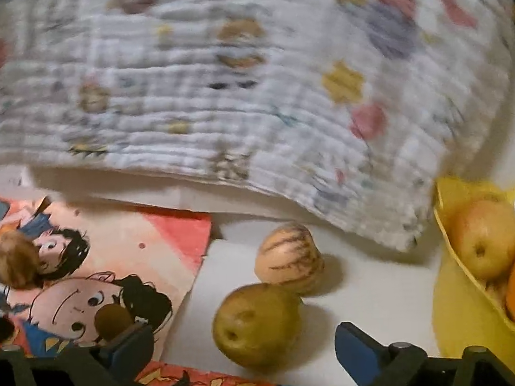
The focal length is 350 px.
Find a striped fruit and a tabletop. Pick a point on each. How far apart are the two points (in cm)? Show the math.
Striped fruit: pixel (289, 258), depth ≈ 24.9 cm
Tabletop: pixel (370, 295), depth ≈ 27.2 cm
Gap across the image ≈ 7.9 cm
Depth gap = 27.2 - 24.9 = 2.3 cm
Distance = sqrt(gap across the image^2 + depth gap^2) = sqrt(7.9^2 + 2.3^2) = 8.2 cm
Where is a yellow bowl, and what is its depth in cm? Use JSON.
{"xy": [467, 319], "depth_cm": 16.2}
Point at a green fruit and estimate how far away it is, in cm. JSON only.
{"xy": [256, 325], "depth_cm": 19.1}
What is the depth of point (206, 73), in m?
0.228
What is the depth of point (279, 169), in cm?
25.4
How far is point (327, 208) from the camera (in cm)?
25.7
